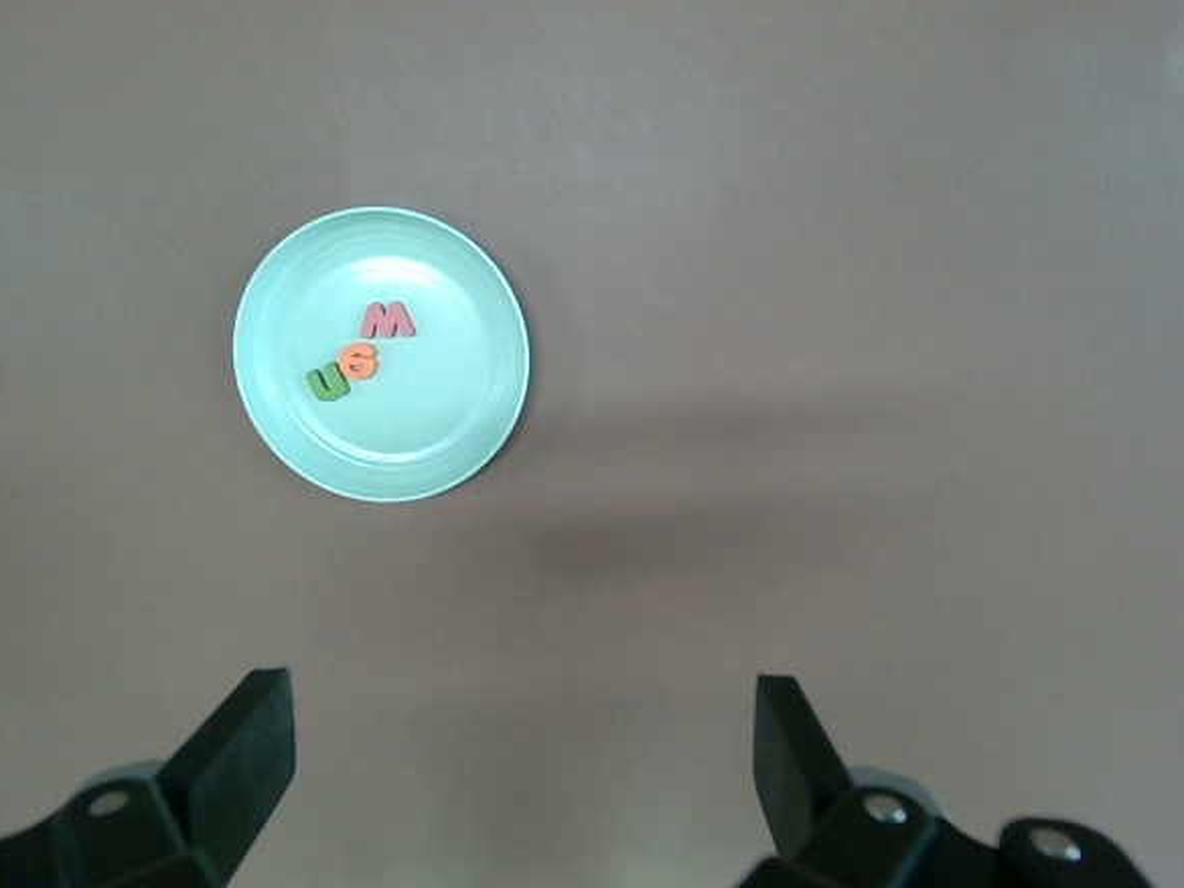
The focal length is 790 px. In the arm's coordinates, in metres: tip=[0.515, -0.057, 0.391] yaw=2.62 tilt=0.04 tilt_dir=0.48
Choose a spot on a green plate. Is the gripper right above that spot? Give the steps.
Green plate: pixel (447, 404)
Spot straight below the gripper: (573, 407)
Error right in the image ≈ -0.088 m
Error up in the image ≈ 0.004 m
Image right, in the arm's axes = (cos(yaw), sin(yaw)) = (cos(2.62), sin(2.62)) = (-0.867, 0.498)
Image up, in the arm's axes = (-sin(yaw), cos(yaw)) = (-0.498, -0.867)
Move = error right × image right + error up × image up = -0.088 × (-0.867, 0.498) + 0.004 × (-0.498, -0.867) = (0.074, -0.047) m
Target = tip + move = (0.515, -0.057) + (0.074, -0.047) = (0.589, -0.104) m
Length of the move = √(0.074² + (-0.047)²) = 0.088 m
Lined up (within 0.02 m)? 0.088 ≥ 0.02, so no
